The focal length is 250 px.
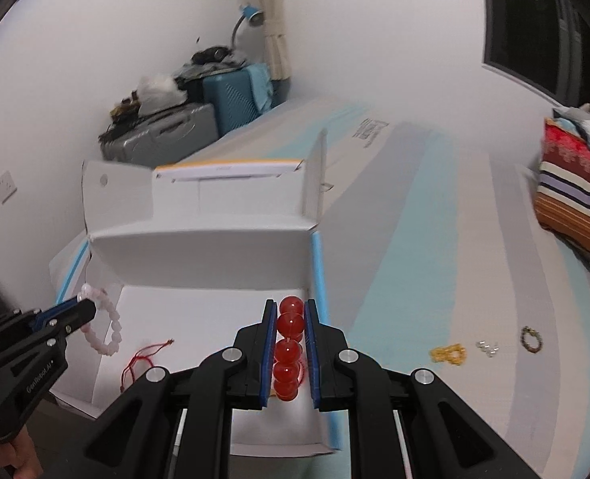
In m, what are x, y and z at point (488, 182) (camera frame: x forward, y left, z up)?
(0.662, -0.690, 0.211)

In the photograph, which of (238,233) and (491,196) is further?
(491,196)

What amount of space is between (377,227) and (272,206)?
0.218 metres

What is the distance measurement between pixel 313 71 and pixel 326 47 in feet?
0.512

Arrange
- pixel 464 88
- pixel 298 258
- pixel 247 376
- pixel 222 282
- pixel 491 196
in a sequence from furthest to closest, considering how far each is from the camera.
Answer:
pixel 464 88 > pixel 491 196 > pixel 222 282 > pixel 298 258 > pixel 247 376

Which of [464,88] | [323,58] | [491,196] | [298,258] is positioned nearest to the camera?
[298,258]

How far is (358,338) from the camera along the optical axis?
30.4 centimetres

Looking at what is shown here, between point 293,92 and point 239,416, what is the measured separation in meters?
1.407

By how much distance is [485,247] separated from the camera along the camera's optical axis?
1.456ft

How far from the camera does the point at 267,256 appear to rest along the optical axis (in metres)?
0.311

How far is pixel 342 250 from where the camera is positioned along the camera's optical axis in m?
0.430

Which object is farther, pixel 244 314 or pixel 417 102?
pixel 417 102

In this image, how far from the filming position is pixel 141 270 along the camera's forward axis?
1.073 feet

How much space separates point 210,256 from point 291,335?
22.5 cm

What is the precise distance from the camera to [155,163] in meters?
0.731

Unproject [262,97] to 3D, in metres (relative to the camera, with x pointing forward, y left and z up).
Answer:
(1.059, 0.158, 0.697)

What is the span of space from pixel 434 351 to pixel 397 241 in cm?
23.0

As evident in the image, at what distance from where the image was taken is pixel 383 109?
3.374 feet

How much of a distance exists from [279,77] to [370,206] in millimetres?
930

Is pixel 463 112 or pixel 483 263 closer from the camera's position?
pixel 483 263

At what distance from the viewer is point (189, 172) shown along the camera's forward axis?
0.483 meters

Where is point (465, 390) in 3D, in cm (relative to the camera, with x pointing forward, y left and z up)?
(22.8, -23.4, -20.3)

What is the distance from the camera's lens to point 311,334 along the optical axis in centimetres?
9.0
